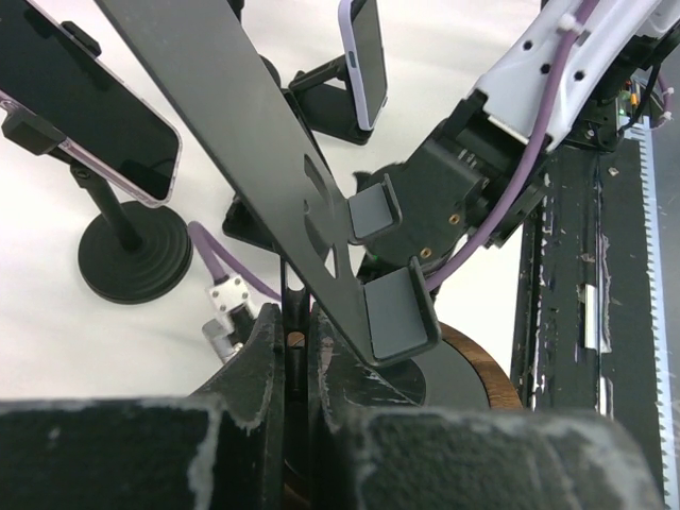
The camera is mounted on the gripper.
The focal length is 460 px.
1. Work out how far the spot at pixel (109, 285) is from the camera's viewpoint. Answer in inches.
16.7 inches.
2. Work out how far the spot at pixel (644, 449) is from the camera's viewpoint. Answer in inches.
16.6 inches.
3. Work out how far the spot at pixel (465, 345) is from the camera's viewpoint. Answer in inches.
6.5 inches.
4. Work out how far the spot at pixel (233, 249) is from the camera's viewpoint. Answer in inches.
18.4 inches.
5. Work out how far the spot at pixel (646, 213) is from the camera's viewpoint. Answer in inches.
21.4 inches.
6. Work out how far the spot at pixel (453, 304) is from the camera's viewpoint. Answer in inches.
18.5 inches.
